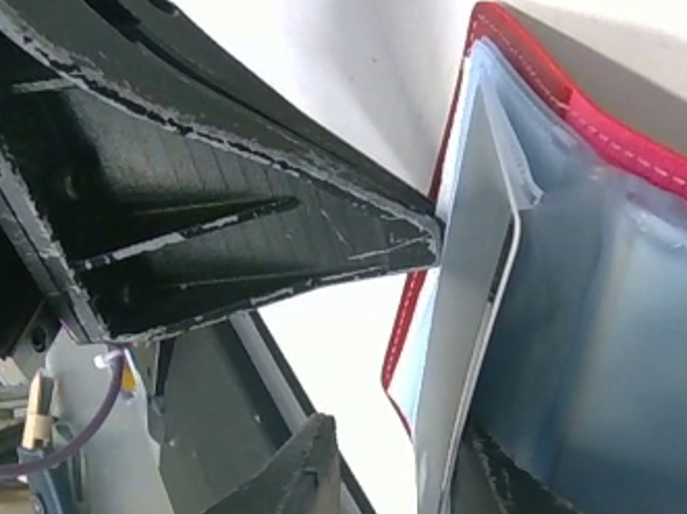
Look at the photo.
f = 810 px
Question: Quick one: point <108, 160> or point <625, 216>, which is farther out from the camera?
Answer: point <108, 160>

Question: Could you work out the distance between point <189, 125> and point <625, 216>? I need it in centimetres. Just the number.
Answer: 8.7

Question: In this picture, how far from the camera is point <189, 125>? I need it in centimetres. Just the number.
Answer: 16.3

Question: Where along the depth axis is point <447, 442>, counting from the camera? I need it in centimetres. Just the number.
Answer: 13.7

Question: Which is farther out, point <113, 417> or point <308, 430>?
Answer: point <113, 417>

